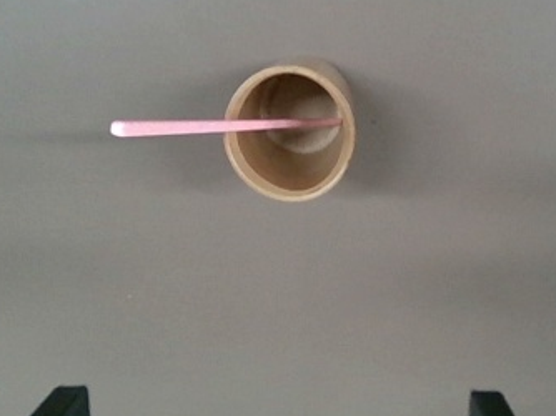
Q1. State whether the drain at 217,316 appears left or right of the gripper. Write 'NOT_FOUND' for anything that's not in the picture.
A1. NOT_FOUND

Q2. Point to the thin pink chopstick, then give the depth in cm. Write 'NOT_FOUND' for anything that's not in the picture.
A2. 193,127, 36 centimeters

